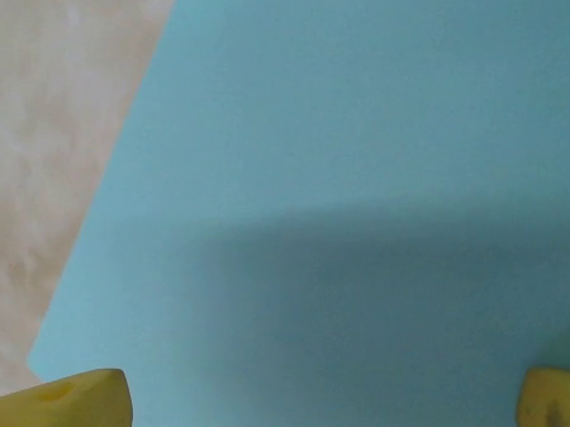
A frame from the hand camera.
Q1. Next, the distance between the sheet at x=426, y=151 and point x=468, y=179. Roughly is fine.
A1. 1 centimeter

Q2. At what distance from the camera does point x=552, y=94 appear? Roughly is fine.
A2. 7 centimeters

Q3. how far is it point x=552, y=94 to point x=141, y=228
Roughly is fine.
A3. 9 centimeters

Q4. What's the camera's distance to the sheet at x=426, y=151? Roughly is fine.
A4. 9 centimeters

